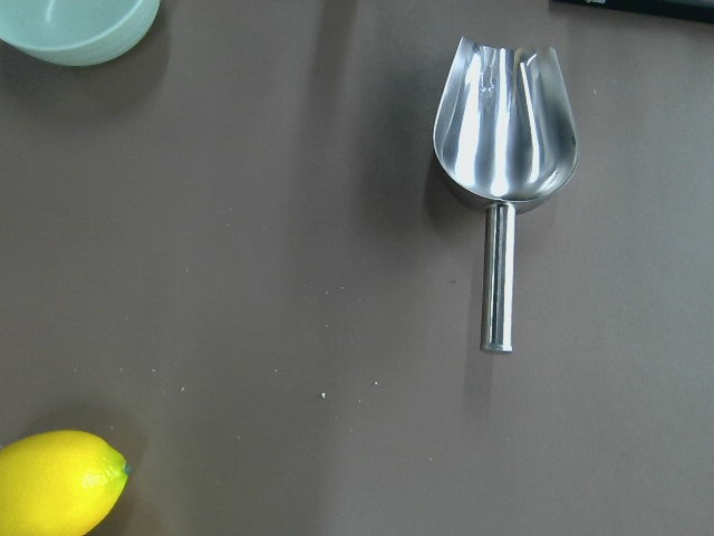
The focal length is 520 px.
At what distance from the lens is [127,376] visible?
14.19 inches

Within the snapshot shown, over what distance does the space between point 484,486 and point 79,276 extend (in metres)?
0.320

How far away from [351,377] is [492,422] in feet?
0.329

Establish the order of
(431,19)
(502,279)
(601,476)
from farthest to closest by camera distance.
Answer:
(431,19) → (601,476) → (502,279)

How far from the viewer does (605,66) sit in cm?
39.8

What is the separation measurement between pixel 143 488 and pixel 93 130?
26.5cm

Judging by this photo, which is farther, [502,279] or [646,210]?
[646,210]

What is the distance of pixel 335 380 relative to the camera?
0.358 metres

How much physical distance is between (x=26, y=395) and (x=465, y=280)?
1.047 ft

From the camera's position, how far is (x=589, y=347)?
35.9 centimetres

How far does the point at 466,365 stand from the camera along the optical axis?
358 millimetres

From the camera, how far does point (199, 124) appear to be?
1.291 ft

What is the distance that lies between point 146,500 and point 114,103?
0.292 metres

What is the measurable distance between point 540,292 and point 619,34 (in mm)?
216

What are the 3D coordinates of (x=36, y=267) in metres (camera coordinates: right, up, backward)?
(-0.235, -0.001, -0.375)

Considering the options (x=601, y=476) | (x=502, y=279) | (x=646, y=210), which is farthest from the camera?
(x=646, y=210)

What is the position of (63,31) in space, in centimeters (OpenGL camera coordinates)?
(-22.9, 18.2, -39.9)

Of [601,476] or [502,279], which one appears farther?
[601,476]

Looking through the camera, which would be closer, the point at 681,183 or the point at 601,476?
the point at 601,476

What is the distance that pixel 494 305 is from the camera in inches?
12.25

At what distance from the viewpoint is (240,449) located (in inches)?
13.80

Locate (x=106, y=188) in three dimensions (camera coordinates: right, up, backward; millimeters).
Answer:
(-188, 58, -385)

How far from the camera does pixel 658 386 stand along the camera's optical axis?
35.4 centimetres
